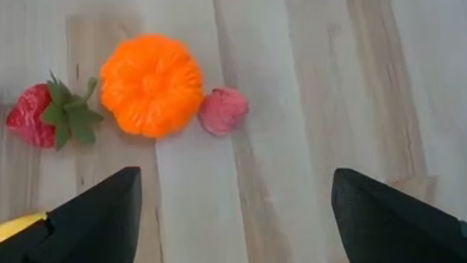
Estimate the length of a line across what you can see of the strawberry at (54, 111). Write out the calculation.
Actual size ≈ 4.3 cm
Endpoints: (12, 108), (102, 116)
Apparent size = √((102 - 12)² + (116 - 108)²) = 90 px
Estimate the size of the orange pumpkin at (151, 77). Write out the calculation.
Actual size ≈ 5.0 cm
Endpoints: (151, 34), (151, 136)
Apparent size = 136 - 34 = 102 px
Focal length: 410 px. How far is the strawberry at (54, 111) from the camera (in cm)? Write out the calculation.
Depth = focal length · actual size / apparent size = 410 · 4.3 / 90 = 19.6 cm
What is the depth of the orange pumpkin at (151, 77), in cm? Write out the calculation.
Depth = focal length · actual size / apparent size = 410 · 5.0 / 102 = 20.1 cm
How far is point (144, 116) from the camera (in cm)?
19.7
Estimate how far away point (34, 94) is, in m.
0.19
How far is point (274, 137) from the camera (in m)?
0.24
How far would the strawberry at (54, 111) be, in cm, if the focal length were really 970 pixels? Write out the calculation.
Depth = focal length · actual size / apparent size = 970 · 4.3 / 90 = 46.3 cm
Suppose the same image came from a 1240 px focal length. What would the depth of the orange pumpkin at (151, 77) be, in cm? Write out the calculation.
Depth = focal length · actual size / apparent size = 1240 · 5.0 / 102 = 60.8 cm
